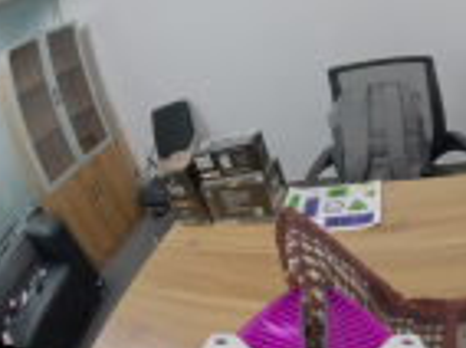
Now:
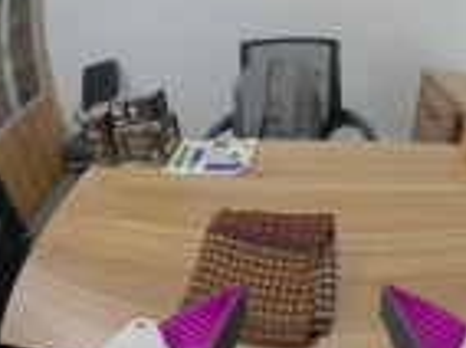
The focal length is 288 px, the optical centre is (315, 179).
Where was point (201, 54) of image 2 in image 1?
[281, 87]
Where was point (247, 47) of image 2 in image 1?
[336, 74]
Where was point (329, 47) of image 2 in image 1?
[424, 65]
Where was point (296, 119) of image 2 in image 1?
[405, 149]
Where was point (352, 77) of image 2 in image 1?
[443, 94]
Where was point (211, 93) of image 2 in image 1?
[297, 127]
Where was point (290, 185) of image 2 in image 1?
[436, 238]
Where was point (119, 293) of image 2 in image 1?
out of view
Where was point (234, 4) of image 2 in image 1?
[307, 31]
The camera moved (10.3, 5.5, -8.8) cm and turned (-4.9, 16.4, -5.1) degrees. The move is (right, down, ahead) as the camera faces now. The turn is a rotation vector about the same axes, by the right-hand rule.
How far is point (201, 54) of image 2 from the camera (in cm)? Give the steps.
In image 1: (281, 87)
Lens distortion: too large to triangulate
Depth by eye ≈ 151.7 cm
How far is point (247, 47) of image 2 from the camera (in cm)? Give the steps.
In image 1: (336, 74)
Lens distortion: too large to triangulate
Depth by eye ≈ 107.8 cm
